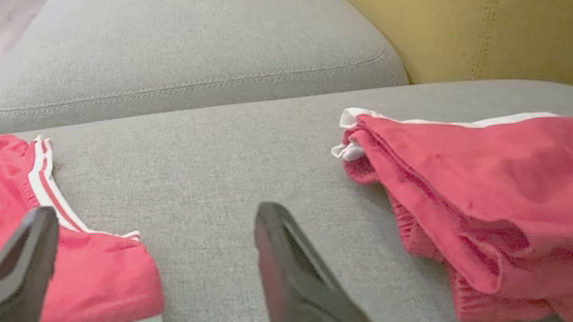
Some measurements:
lens-to-point at (445, 244) distance: 22.8 cm
the point at (239, 125) camera distance: 40.1 cm
the point at (388, 102) camera distance: 44.7 cm
estimated 3D distance, the point at (491, 148) to the point at (445, 244): 8.6 cm
